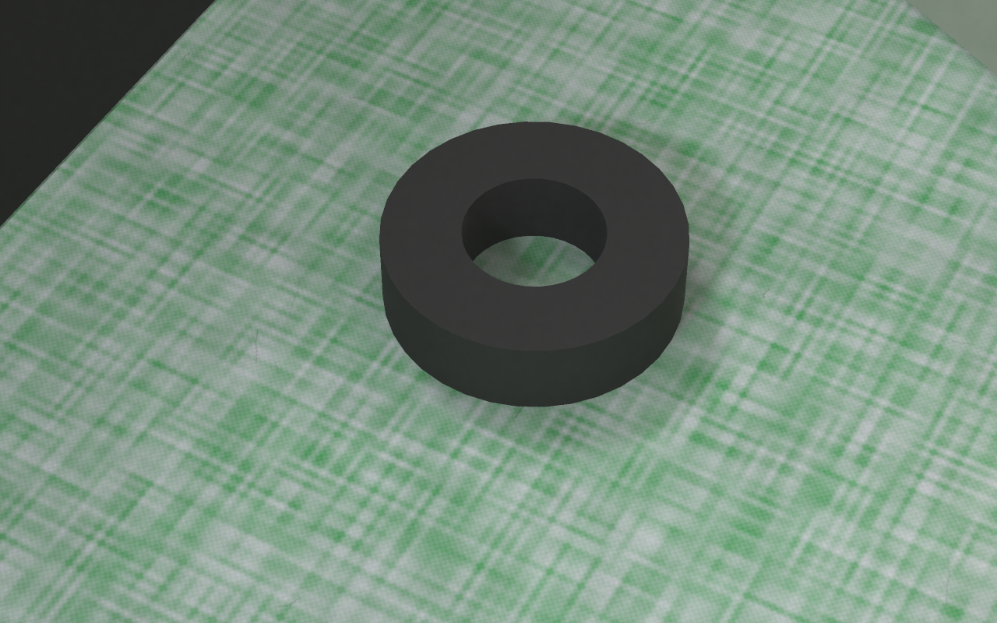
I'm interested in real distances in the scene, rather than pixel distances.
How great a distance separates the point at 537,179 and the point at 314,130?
0.066 m

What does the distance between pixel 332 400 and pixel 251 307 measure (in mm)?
33

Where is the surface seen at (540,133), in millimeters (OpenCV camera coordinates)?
(9, -40, 536)

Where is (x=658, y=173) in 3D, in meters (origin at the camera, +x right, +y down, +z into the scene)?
(0.036, -0.031, 0.528)

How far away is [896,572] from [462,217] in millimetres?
122

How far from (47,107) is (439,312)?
0.408 meters

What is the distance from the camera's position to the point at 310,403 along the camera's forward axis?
0.510 metres

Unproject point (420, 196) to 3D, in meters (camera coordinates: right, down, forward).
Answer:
(-0.017, -0.025, 0.523)

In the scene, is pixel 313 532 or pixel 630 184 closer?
pixel 313 532

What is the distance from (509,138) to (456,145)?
12 millimetres

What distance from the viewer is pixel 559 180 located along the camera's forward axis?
0.526 m

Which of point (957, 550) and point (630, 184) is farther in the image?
point (630, 184)

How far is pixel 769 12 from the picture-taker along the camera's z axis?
59.0 centimetres

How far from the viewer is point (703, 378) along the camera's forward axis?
0.514 metres

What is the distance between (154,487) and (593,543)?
0.304 ft

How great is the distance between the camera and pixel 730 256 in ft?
1.761

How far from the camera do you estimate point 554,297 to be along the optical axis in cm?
50.4

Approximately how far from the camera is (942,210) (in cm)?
54.6

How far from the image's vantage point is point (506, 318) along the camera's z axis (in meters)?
0.500

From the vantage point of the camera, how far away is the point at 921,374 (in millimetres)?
514
